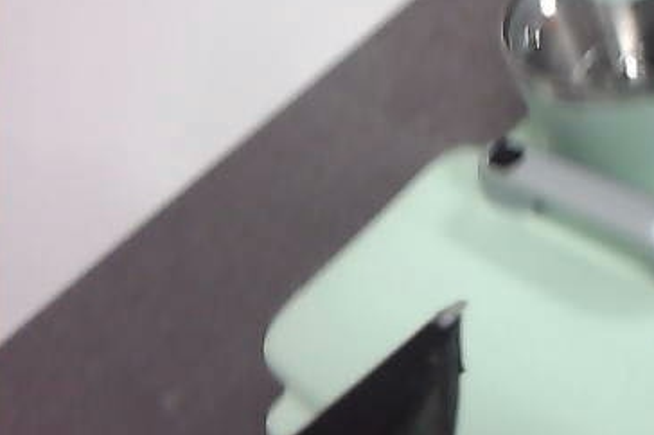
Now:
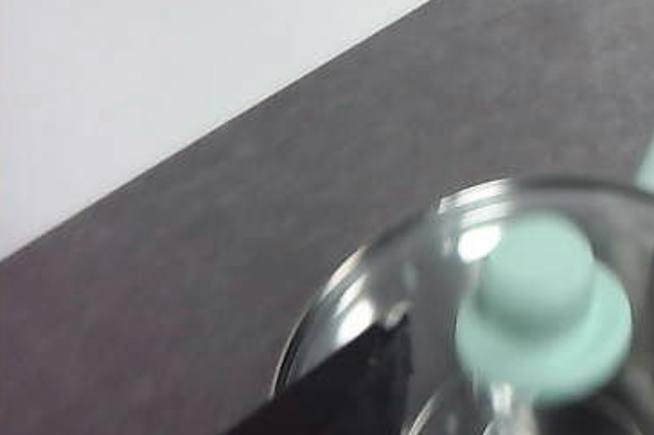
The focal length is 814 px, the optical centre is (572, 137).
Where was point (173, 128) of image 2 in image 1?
out of view
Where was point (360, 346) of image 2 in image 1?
on the gripper
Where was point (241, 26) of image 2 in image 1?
out of view
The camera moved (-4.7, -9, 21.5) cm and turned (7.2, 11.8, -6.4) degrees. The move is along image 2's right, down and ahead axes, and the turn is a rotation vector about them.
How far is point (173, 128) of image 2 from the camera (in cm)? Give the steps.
Match in image 1: out of view, so can't triangulate
Depth by eye ≈ 58.6 cm
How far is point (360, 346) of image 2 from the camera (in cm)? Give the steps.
Match in image 1: it moves with the camera, so can't triangulate
Depth by eye ≈ 10.7 cm
